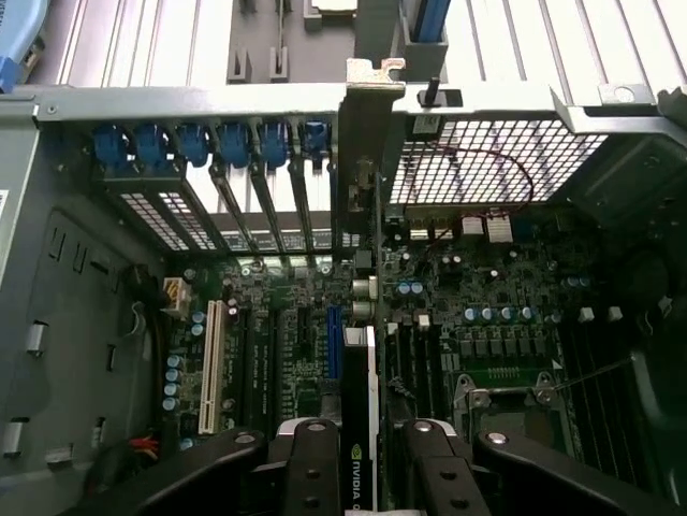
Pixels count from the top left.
Query: Any motherboard in view? Yes or no?
Result: yes
Query: Compare the depth of the spot at (56, 243) and the spot at (98, 416). Which is farther?
Result: the spot at (98, 416)
